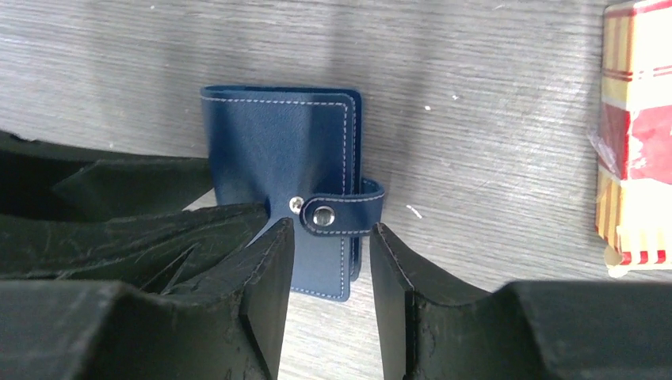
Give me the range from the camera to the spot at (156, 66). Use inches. Around 6.8 in.
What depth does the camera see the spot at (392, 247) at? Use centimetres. Roughly 11.0 cm.
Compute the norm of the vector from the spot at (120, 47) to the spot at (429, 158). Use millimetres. Roughly 166 mm in a straight line.
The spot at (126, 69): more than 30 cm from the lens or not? No.
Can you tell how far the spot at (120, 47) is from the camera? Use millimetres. Roughly 175 mm.
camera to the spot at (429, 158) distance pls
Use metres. Its depth is about 0.158 m.
